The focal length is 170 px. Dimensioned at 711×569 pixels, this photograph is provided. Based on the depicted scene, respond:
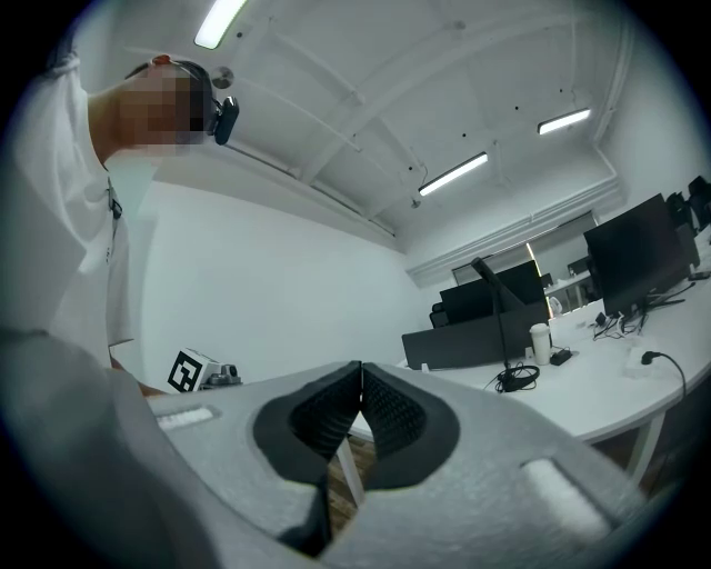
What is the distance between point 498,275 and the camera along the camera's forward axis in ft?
2.716

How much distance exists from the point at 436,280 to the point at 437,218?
1466mm

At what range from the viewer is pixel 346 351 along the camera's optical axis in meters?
1.704

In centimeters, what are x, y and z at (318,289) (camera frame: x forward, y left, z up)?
(174.0, 42.7, -9.0)

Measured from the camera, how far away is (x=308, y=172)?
7.376ft

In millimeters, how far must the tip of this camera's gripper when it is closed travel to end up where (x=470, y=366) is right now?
1002

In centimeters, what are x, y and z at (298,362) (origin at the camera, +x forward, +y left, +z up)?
(130.5, 51.6, -69.9)

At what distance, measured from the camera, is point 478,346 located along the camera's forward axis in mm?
751

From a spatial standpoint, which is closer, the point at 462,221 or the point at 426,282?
the point at 462,221

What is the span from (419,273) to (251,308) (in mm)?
3510

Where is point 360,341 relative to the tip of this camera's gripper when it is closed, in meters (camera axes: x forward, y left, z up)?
(1.792, -0.027, -0.659)

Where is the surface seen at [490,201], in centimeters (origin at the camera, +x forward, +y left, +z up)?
(280.8, -276.9, 166.8)

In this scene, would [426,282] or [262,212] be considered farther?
[426,282]

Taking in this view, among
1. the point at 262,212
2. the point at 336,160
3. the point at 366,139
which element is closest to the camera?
the point at 262,212

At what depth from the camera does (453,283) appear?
3.522 m

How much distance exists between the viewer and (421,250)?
381.0 centimetres

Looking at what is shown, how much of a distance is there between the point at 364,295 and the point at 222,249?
1.705m

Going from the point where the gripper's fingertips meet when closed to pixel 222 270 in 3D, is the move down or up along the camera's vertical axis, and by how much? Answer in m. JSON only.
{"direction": "up", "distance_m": 0.134}

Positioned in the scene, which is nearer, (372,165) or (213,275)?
(213,275)

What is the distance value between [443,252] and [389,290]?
5.223 feet

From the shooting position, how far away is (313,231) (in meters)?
2.014

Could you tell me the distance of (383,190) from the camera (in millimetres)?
3062

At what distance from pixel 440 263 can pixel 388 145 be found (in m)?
2.599

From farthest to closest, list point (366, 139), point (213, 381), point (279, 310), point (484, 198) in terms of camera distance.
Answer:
point (484, 198) → point (366, 139) → point (279, 310) → point (213, 381)

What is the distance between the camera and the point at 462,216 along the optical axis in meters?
3.208

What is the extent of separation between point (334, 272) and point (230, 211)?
50.89 inches

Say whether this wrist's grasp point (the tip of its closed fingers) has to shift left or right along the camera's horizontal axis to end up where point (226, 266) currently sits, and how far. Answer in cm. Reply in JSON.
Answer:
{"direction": "left", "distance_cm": 105.0}
